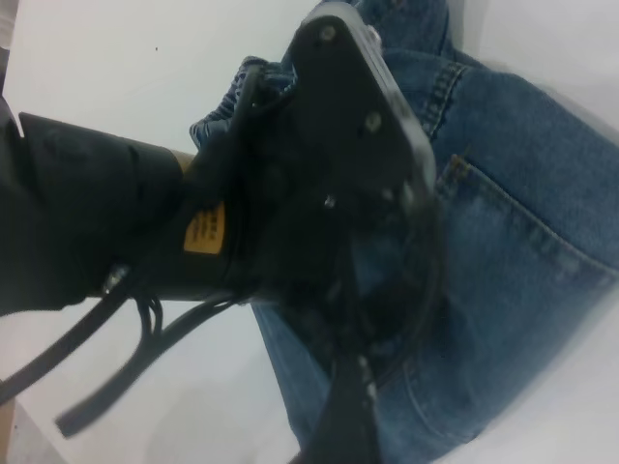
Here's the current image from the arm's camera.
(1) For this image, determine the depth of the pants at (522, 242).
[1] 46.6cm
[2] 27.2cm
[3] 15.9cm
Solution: 2
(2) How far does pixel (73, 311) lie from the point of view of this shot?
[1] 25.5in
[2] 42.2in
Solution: 1
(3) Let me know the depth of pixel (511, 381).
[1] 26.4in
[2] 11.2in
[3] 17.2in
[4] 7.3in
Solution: 2
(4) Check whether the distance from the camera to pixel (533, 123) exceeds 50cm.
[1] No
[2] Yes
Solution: 1
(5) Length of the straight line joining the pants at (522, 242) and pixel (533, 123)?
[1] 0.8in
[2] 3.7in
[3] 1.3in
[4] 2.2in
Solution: 4
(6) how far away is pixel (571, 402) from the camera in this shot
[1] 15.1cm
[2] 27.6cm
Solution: 2
